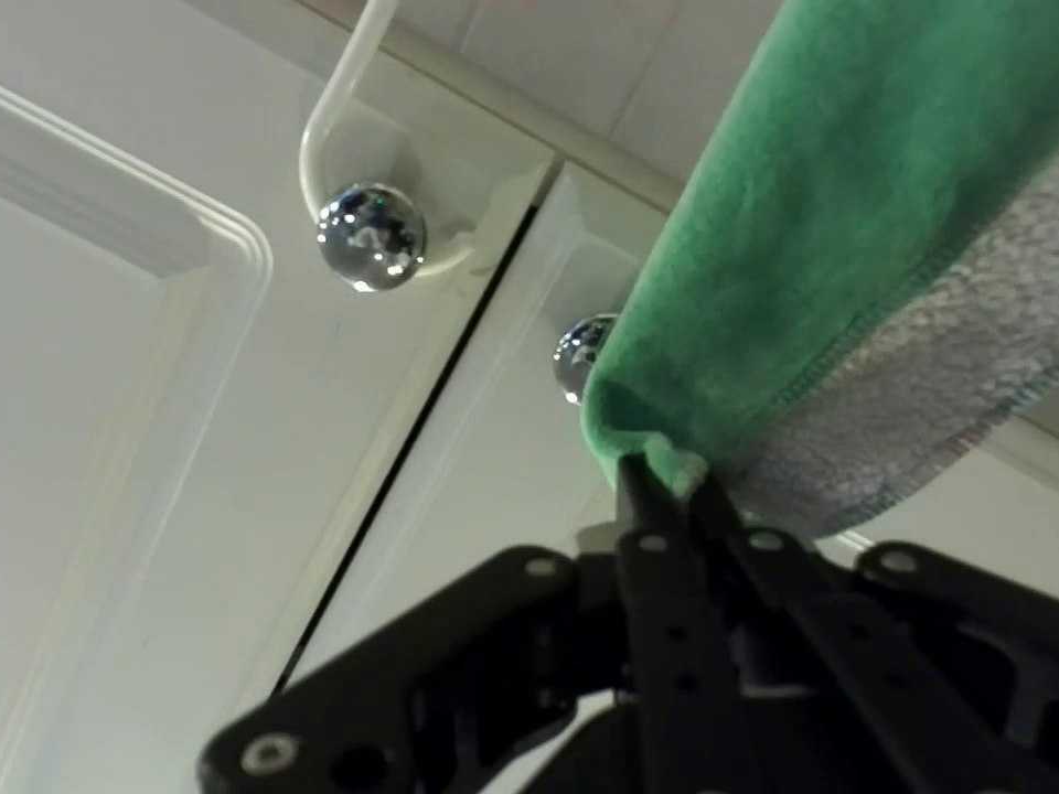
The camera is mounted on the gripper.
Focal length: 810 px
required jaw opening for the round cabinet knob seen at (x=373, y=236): 31 millimeters
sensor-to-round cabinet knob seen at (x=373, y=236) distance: 235 millimeters
